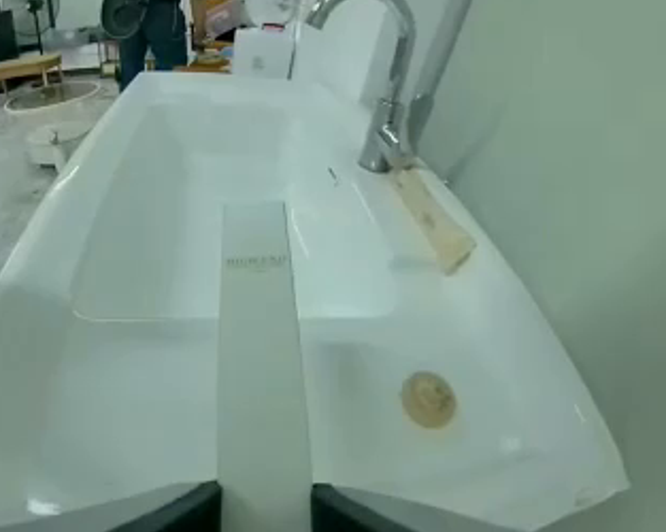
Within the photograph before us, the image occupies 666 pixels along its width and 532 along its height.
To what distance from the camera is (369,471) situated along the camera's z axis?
19.0cm

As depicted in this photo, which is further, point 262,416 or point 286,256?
point 286,256

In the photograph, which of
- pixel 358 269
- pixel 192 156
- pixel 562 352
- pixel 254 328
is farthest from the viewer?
pixel 192 156

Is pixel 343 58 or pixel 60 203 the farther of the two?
pixel 343 58

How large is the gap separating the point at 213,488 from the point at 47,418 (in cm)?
15.6

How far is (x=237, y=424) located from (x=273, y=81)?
90.3 centimetres

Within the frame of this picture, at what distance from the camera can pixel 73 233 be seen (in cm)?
26.2

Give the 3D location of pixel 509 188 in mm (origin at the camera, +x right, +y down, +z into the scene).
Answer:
(276, -126, 499)

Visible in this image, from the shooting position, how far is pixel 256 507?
8.6 centimetres

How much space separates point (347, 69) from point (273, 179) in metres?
0.355

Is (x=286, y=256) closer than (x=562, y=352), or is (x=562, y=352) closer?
(x=286, y=256)

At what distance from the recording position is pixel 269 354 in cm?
11.4

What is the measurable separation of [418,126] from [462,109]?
0.240 meters

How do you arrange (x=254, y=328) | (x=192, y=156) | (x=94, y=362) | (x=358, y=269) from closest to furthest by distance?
1. (x=254, y=328)
2. (x=94, y=362)
3. (x=358, y=269)
4. (x=192, y=156)

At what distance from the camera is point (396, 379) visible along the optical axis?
0.846ft

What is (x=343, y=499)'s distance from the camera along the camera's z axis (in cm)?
8.7

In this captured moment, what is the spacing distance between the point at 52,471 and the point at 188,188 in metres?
0.548

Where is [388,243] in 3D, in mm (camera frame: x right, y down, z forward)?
(65, -27, 389)

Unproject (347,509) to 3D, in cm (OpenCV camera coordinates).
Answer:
(0.7, 7.1, 8.0)

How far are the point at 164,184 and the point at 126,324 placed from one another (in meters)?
0.388

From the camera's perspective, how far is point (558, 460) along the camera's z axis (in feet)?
0.714

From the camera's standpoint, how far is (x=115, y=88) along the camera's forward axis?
289.4 centimetres

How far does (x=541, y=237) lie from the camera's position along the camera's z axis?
1.457 feet
